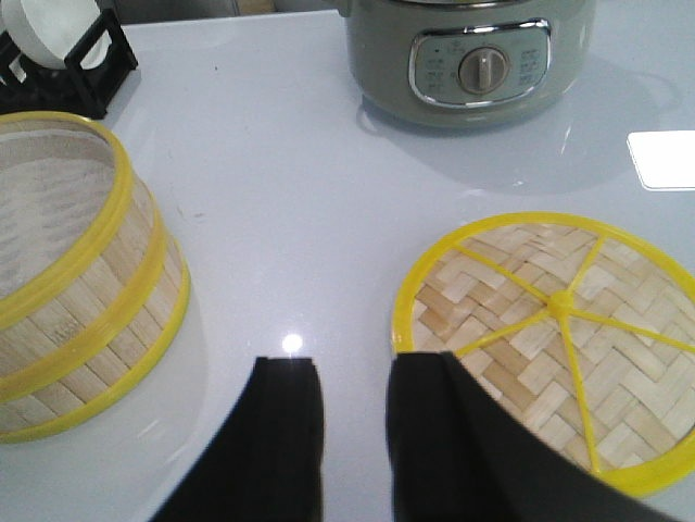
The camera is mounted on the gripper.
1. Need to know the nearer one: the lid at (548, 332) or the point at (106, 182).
That would be the lid at (548, 332).
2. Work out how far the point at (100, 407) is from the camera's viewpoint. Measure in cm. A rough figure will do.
38 centimeters from the camera.
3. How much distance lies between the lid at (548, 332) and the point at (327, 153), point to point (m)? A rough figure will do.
approx 0.30 meters
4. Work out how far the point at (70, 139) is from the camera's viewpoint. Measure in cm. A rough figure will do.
Approximately 42 centimeters.
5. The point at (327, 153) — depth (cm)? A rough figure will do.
55 centimeters, roughly.
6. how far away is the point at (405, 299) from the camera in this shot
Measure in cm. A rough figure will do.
I'd say 40 centimeters.
